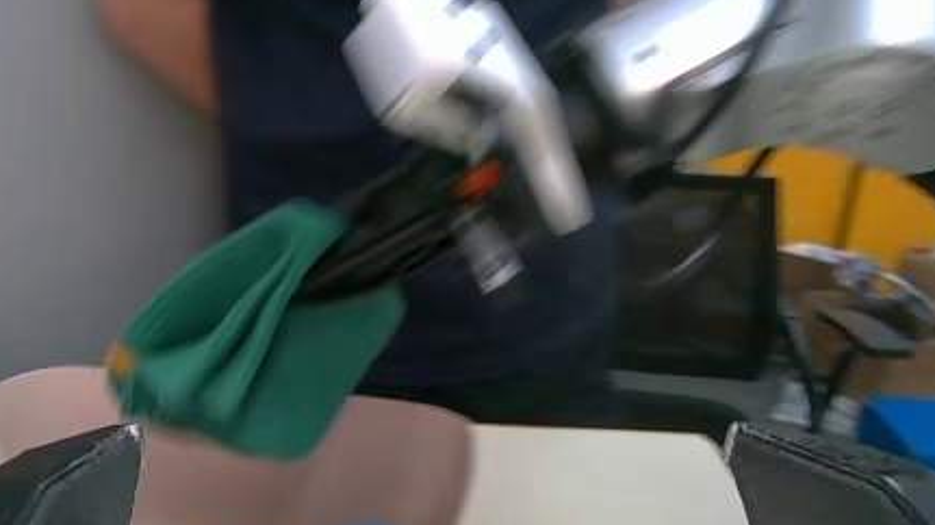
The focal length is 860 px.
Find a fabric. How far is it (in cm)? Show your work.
Position in the image: (246, 367)
Edges: (187, 268), (334, 416)
Apparent size = sqrt((334 - 187)^2 + (416 - 268)^2) = 209 px
Real size ≈ 8.3 cm
Depth = focal length * real size / apparent size = 860 * 8.3 / 209 = 34.2 cm
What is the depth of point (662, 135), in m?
0.29
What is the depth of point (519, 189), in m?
0.29
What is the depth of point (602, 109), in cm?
29.2
